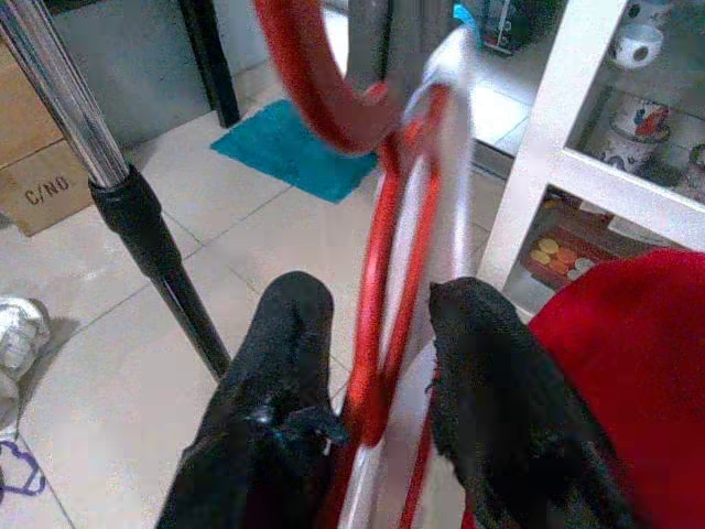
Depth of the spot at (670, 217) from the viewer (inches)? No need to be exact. 23 inches
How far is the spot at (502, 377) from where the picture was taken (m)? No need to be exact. 0.07 meters
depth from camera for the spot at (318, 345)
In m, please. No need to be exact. 0.07 meters
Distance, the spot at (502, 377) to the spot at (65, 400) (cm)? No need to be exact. 104 centimeters
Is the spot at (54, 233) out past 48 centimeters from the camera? yep
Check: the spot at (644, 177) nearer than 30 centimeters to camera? nope
